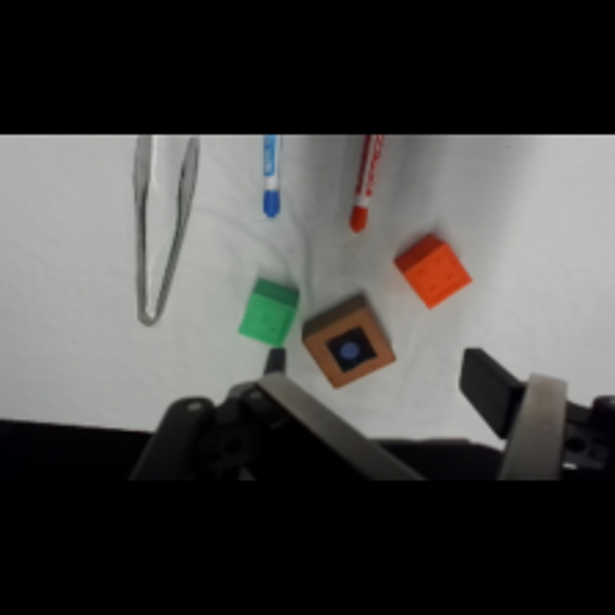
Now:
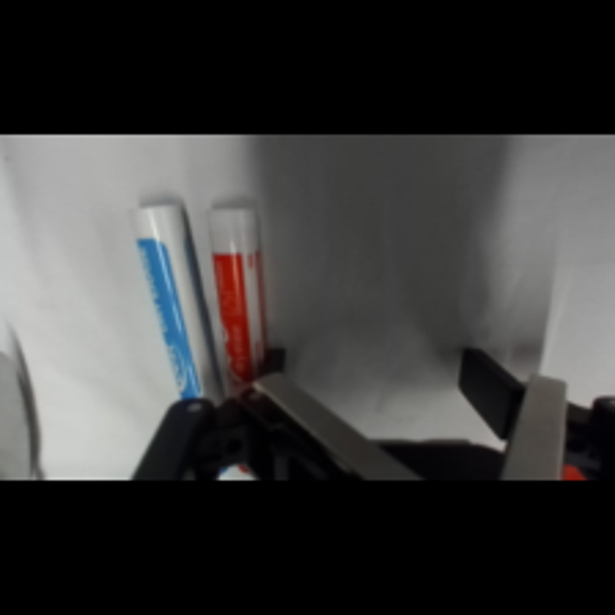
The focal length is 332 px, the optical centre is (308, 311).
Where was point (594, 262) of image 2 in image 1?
[430, 154]
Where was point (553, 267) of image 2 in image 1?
[415, 153]
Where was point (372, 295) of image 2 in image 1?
[345, 150]
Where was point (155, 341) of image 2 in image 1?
[255, 153]
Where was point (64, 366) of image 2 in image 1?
[215, 156]
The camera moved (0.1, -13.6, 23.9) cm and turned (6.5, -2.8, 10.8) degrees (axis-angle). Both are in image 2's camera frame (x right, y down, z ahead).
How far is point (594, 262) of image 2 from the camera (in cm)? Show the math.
Same point in image 1: (430, 154)
Lens distortion: small
Without the rotation = (430, 154) rotated by (-6.5, 2.8, -10.8) degrees = (415, 175)
Shift in x = 415 − 594 = -179 px
Pixels from centre = 415 − 308 = 107 px
Depth = (focal length × move right − pixels from centre × move ahead) ÷ shift = (332 × 0.1 − 107 × 23.9) ÷ (-179) = (33.2 − 2557.3) ÷ (-179) = -2524.1 ÷ (-179) = 14.1 cm
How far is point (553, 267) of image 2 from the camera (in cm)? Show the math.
Same point in image 1: (415, 153)
Lens distortion: small
Without the rotation = (415, 153) rotated by (-6.5, 2.8, -10.8) degrees = (400, 177)
Shift in x = 400 − 553 = -153 px
Pixels from centre = 400 − 308 = 92 px
Depth = (focal length × move right − pixels from centre × move ahead) ÷ shift = (332 × 0.1 − 92 × 23.9) ÷ (-153) = (33.2 − 2198.8) ÷ (-153) = -2165.6 ÷ (-153) = 14.2 cm
